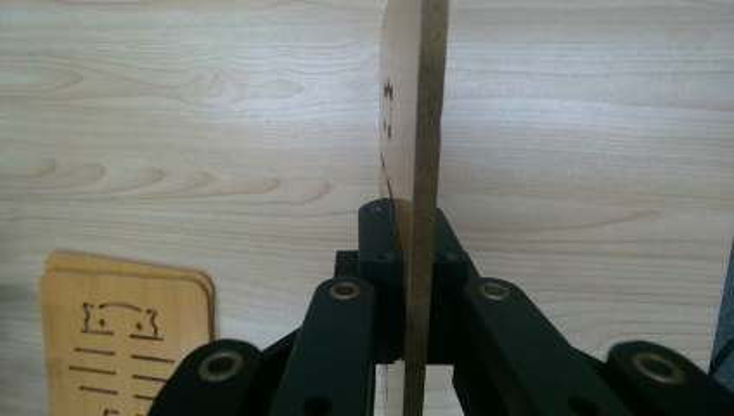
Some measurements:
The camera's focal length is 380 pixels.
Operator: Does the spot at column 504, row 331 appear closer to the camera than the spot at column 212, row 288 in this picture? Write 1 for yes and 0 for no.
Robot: 1
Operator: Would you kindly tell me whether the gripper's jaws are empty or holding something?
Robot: The jaws are closed around a thin board.
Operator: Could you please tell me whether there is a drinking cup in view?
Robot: No, there isn't.
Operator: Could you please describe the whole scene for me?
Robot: A black gripper is holding a thin brown board edge-on above a pale wood-grain surface. At the lower left, light brown boards with rounded corners lie stacked, and the top one has slots and a cut-out animal face.
